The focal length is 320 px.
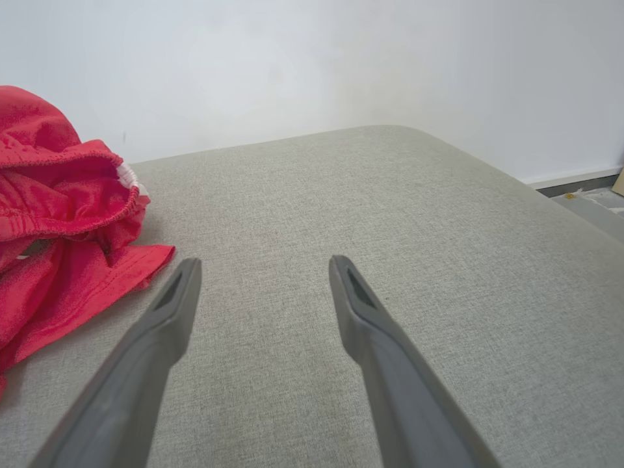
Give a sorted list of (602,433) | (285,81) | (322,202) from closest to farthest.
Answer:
1. (602,433)
2. (322,202)
3. (285,81)

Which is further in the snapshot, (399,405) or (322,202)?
(322,202)

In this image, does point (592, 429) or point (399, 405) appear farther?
point (592, 429)

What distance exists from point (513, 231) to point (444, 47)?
528 mm

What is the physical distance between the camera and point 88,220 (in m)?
0.195

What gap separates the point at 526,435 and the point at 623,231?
0.917 meters

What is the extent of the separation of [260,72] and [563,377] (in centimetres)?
60.5

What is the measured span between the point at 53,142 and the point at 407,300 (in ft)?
0.878

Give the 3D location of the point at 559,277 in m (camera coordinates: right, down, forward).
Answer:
(0.179, 0.032, 0.242)

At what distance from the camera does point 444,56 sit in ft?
2.197

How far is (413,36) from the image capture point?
0.635 m

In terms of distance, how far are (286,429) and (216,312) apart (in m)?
0.087

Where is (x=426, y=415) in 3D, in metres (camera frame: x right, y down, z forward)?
(0.022, 0.035, 0.061)

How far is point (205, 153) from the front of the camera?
45.2 cm

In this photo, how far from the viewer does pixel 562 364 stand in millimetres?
191

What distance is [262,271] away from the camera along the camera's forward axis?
236 mm

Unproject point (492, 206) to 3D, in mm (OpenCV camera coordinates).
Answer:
(167, -25, 315)

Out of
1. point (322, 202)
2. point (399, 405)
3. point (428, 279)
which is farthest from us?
point (322, 202)

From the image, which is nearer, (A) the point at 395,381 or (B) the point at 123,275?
(A) the point at 395,381

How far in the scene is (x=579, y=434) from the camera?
164 mm

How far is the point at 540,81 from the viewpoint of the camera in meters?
0.748

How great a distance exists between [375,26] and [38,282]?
657 millimetres

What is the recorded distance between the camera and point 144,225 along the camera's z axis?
0.926 ft
